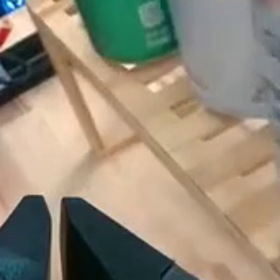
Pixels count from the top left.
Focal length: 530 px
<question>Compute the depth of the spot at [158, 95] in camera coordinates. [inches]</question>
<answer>Roughly 10.9 inches</answer>
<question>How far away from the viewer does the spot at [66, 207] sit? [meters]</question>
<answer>Roughly 0.098 meters</answer>
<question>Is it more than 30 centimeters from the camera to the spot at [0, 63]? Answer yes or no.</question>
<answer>Yes</answer>
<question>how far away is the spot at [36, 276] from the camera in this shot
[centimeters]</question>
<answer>Roughly 7.0 centimeters</answer>
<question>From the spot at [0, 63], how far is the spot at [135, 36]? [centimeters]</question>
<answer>Roughly 36.6 centimeters</answer>
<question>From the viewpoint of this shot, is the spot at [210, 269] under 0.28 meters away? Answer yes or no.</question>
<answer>No</answer>
